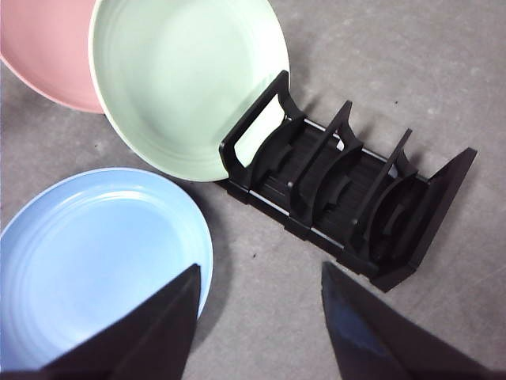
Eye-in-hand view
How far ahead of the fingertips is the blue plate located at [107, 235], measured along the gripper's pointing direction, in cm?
20.1 centimeters ahead.

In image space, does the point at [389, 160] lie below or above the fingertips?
In the camera image, the point at [389, 160] is above the fingertips.

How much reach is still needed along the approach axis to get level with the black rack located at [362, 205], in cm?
Estimated 14.4 centimeters.

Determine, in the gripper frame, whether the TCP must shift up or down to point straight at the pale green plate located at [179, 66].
Move up.

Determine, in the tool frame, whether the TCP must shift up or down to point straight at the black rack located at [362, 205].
In the tool frame, pointing straight at the black rack located at [362, 205] requires the gripper to move down.

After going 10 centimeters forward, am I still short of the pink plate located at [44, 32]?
yep

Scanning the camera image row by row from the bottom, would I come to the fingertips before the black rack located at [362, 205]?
Yep.

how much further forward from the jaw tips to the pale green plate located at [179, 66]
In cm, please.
23.9 centimeters or so.

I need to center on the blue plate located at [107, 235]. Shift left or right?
From what I can see, left.

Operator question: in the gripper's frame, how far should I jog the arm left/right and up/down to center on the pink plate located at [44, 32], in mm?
Aligning the claw with the pink plate located at [44, 32] in the tool frame takes 210 millimeters left and 89 millimeters up.

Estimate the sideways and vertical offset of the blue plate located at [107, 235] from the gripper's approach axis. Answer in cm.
It's 14.6 centimeters left and 9.4 centimeters down in the gripper's frame.

